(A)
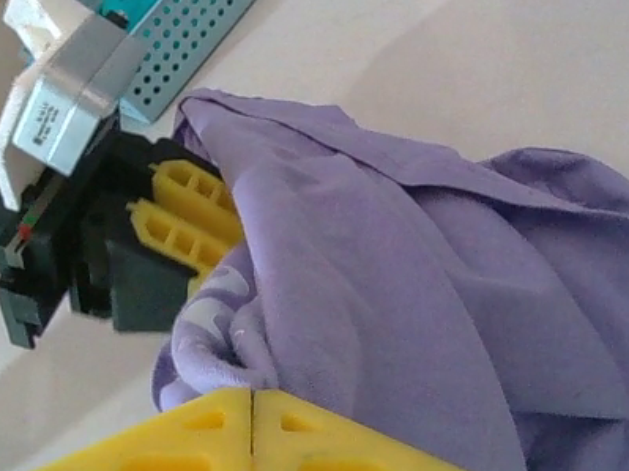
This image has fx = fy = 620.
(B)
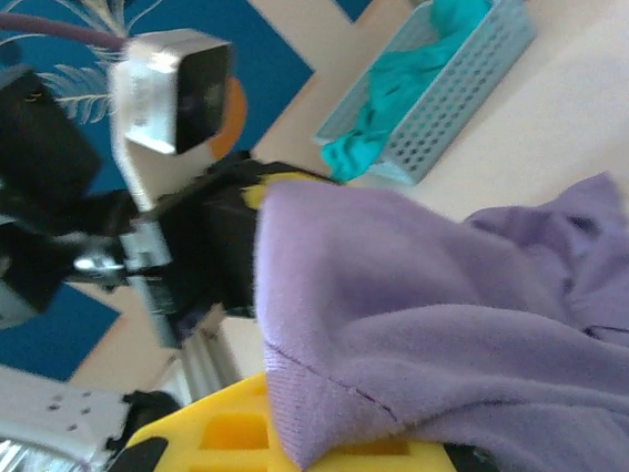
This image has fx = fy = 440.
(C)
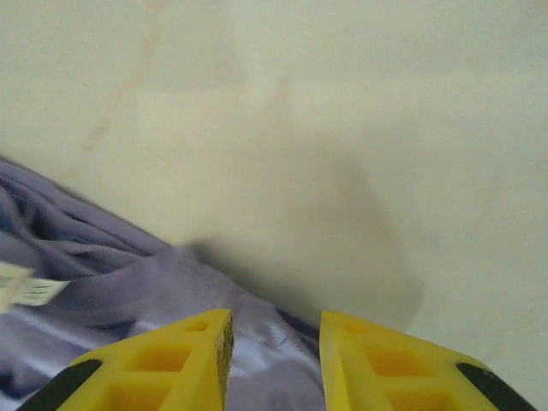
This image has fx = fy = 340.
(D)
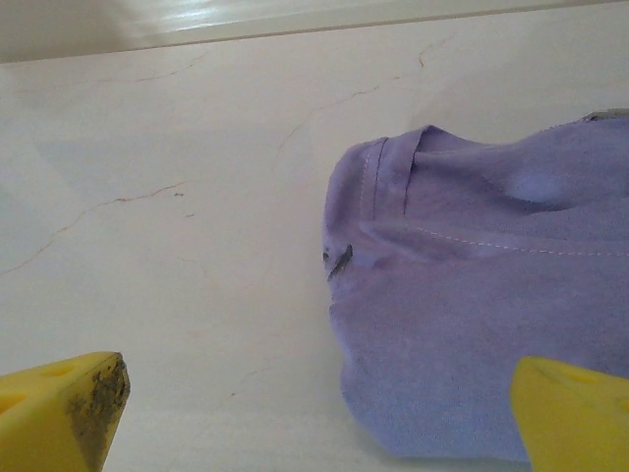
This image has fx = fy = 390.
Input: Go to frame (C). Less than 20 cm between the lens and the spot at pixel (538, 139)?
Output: Yes.
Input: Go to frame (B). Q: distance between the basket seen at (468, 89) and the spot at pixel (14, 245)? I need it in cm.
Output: 53.7 cm.
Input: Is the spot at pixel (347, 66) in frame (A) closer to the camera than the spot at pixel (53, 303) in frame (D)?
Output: No.
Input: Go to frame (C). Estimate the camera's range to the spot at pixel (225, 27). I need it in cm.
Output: 12.2 cm.
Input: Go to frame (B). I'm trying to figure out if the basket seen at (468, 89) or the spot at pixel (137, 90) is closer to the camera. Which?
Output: The spot at pixel (137, 90).
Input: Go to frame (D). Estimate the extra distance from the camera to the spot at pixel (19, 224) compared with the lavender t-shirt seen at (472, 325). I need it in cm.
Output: 13.8 cm.
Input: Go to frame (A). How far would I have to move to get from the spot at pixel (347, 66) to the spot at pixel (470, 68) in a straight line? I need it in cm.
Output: 10.6 cm.
